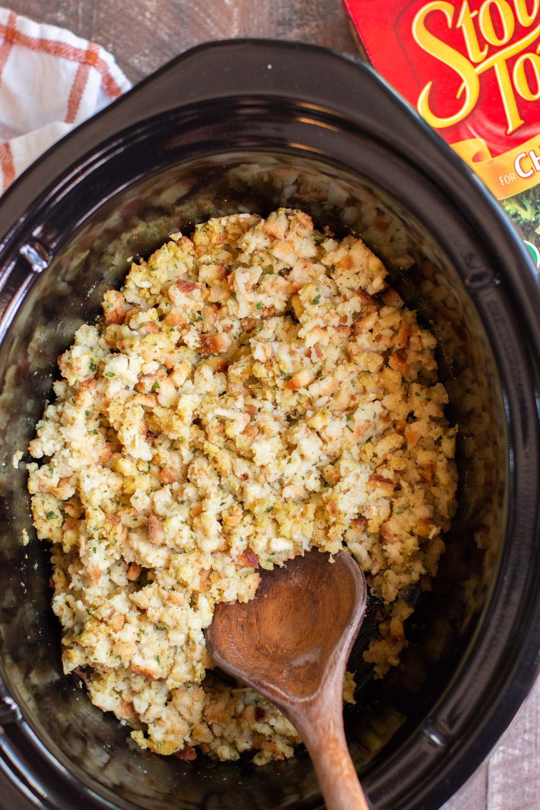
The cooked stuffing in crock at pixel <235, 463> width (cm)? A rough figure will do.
18 centimetres.
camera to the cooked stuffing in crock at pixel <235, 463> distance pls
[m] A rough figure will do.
0.38 metres.
